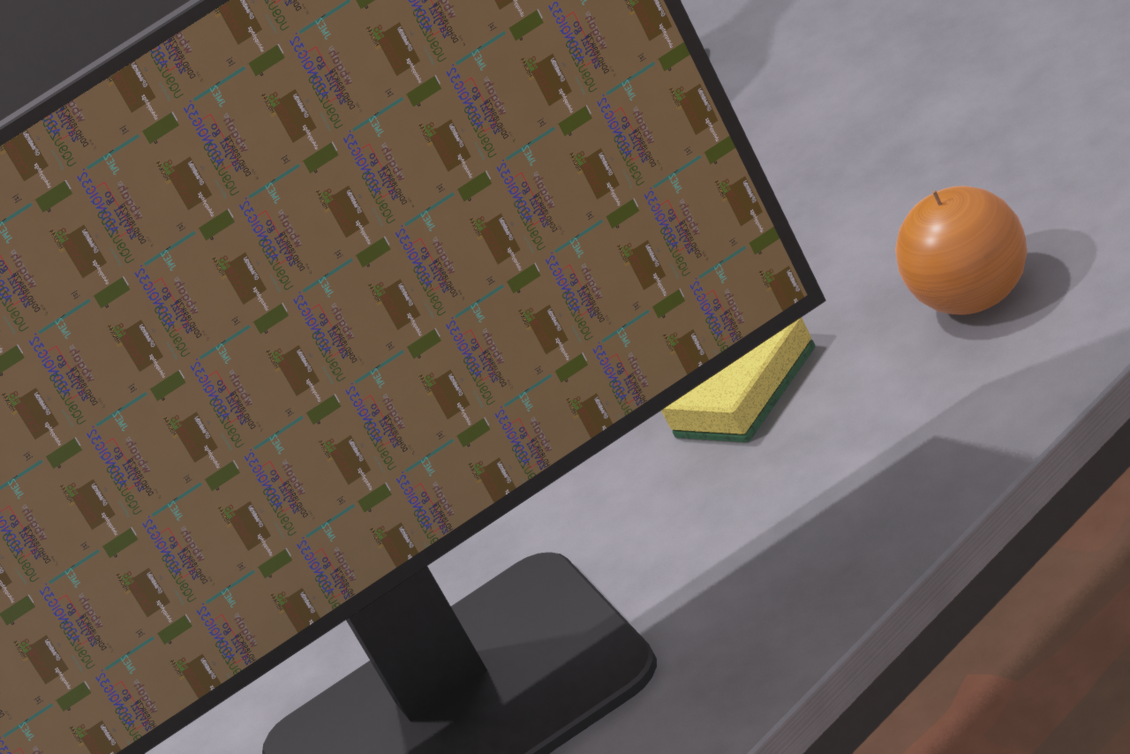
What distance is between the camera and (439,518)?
2.471 metres

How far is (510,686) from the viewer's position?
251.7 cm

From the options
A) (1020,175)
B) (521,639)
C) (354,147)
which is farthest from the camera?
(1020,175)

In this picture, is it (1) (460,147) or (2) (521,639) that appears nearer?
(1) (460,147)

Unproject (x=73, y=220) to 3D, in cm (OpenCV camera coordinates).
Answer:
(-26.5, -8.4, 230.2)

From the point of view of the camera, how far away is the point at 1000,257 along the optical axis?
2.589 metres

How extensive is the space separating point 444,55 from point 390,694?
41.4 cm

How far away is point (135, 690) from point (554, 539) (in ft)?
1.047

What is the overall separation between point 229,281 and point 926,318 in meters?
0.504

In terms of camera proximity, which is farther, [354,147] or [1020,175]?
[1020,175]

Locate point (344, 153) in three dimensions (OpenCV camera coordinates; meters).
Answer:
(-0.121, -0.123, 2.352)

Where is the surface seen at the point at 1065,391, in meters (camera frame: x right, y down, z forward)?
(0.297, 0.009, 2.532)

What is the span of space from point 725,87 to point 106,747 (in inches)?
29.97

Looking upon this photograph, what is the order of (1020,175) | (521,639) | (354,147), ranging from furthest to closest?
1. (1020,175)
2. (521,639)
3. (354,147)

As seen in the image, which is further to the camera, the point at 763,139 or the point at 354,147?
the point at 763,139

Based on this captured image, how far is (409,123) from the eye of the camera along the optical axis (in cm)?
236.1

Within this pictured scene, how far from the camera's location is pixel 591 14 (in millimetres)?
2381

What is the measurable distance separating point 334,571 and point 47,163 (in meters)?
0.319

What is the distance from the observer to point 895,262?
2.710 metres

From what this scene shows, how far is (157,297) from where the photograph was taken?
234.0 centimetres

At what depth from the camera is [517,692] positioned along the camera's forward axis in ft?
8.234

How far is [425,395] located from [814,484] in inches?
10.60

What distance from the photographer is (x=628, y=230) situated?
8.025 feet
